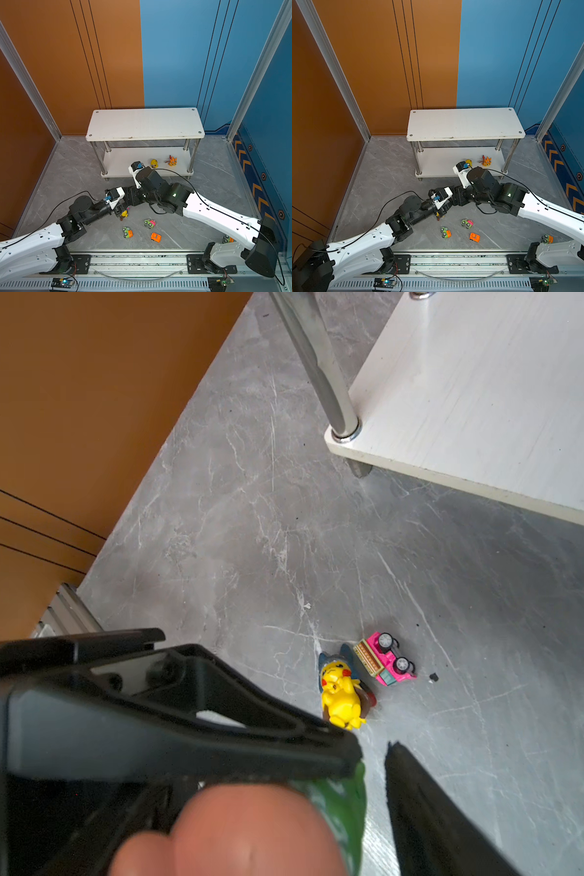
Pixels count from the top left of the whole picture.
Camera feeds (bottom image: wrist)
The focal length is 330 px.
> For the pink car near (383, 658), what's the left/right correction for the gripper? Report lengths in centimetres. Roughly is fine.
right by 9 centimetres
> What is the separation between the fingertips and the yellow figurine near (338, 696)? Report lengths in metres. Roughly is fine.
0.19 metres
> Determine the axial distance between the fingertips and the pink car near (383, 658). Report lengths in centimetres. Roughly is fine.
16 centimetres
